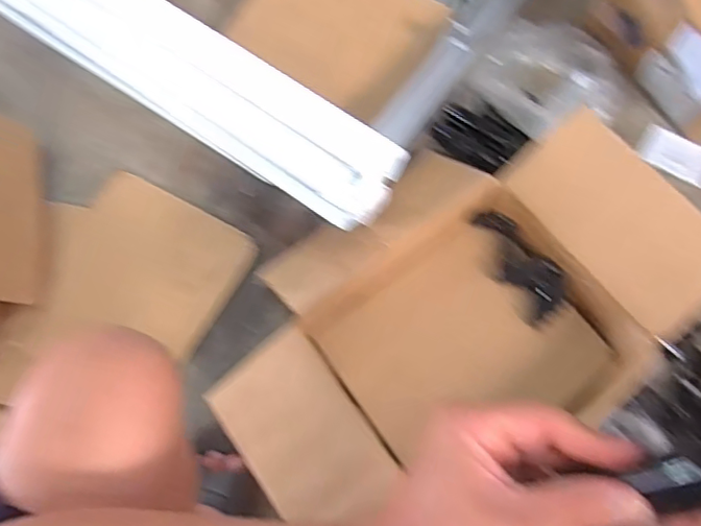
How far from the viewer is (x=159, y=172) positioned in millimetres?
947

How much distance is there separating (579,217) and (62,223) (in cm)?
73.0

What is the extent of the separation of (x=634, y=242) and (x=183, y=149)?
66.7cm

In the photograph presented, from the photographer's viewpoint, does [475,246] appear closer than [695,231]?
No

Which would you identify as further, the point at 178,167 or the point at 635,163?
the point at 178,167

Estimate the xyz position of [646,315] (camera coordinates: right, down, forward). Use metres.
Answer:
(0.349, 0.061, 0.710)

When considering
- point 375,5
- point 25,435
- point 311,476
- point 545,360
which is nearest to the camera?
point 25,435

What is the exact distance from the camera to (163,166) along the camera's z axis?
947 millimetres

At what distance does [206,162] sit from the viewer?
915 mm

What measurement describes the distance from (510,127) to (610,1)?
0.869ft

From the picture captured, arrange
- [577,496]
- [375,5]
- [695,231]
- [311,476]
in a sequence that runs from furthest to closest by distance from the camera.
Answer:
[375,5] → [695,231] → [311,476] → [577,496]

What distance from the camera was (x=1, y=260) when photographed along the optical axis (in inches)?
32.82

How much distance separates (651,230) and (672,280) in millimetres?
63

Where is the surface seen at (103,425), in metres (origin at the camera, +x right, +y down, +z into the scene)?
(-0.154, 0.101, 0.371)

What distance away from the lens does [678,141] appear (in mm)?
927

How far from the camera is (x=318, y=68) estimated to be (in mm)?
931

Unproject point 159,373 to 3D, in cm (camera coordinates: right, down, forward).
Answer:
(-12.6, 7.2, 39.0)

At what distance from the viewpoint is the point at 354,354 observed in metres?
0.797

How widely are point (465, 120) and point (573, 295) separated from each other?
0.340 meters

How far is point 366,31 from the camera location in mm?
892

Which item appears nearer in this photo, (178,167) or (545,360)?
(545,360)

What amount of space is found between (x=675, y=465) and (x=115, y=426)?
0.313 metres

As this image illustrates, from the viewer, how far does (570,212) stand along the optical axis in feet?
2.453
